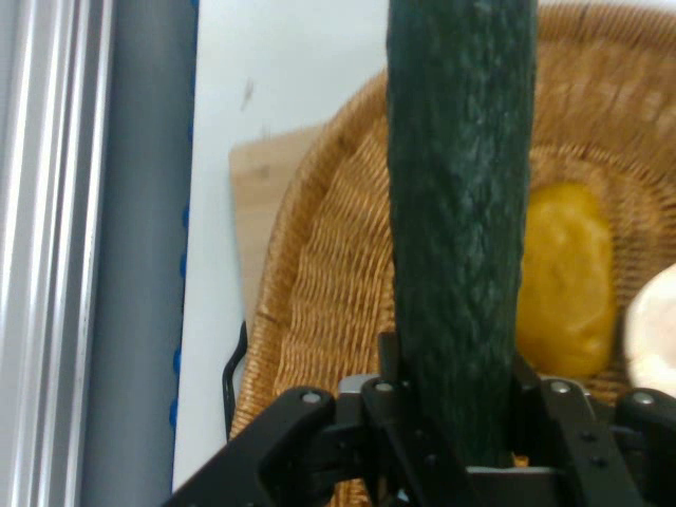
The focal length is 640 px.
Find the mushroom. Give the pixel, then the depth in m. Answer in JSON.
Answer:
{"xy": [653, 333], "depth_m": 0.276}

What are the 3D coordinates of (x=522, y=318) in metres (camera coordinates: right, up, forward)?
(0.087, -0.031, 0.303)

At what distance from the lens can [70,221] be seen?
0.549 metres

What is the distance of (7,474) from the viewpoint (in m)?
0.510

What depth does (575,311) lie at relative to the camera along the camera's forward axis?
29.2 centimetres

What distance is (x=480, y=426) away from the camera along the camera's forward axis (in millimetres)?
144

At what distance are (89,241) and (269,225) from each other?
0.236m

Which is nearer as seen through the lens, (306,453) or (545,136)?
(306,453)

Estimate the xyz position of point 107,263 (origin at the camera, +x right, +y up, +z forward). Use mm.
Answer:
(-215, -10, 597)

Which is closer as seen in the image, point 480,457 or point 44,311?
point 480,457

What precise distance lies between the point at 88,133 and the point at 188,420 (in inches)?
11.34

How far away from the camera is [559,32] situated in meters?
0.317

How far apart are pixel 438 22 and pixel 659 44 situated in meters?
0.229

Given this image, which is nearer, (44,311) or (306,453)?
(306,453)

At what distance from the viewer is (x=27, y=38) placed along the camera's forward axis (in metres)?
0.551

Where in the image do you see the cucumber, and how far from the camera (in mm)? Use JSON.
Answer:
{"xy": [459, 231], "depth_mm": 132}

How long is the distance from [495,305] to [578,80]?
23.5cm

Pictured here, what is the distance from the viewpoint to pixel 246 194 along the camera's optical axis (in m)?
0.412

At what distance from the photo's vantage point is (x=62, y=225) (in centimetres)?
54.3
